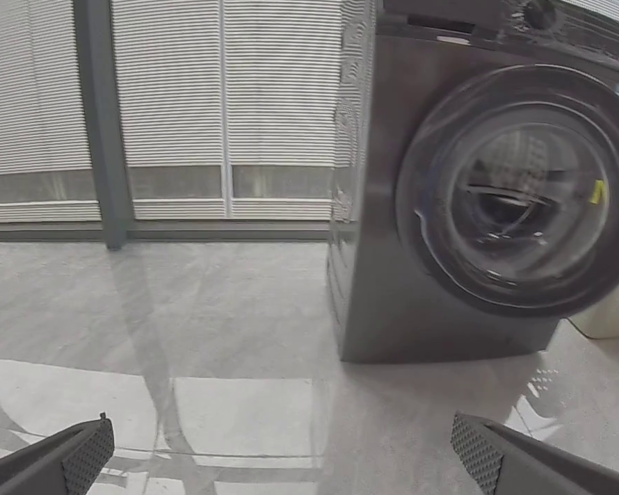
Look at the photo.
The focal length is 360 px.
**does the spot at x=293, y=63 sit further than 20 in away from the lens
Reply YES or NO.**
YES.

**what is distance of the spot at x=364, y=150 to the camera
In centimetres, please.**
62.4 cm.

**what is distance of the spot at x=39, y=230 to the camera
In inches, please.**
52.3 in.

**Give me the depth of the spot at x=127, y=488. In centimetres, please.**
53.1 cm.

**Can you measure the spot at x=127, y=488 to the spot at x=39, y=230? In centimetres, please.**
127.7 cm.

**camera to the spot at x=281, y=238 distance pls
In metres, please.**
1.440 m.

